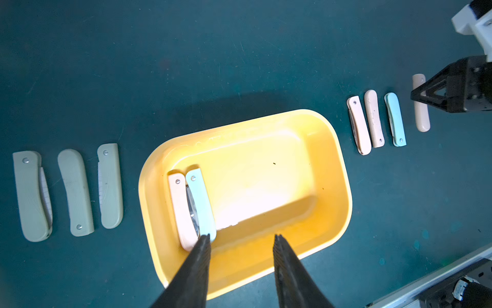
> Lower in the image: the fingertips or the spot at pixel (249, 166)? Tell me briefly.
In the image, the fingertips appear lower than the spot at pixel (249, 166).
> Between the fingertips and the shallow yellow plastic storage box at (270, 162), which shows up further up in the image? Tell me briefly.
The shallow yellow plastic storage box at (270, 162) is further up in the image.
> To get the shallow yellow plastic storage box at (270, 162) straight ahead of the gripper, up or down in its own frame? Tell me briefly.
It's down in the gripper's frame.
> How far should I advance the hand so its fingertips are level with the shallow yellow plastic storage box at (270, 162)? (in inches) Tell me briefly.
6.5 inches.
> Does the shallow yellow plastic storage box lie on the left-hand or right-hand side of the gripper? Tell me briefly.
Going by the photo, right.
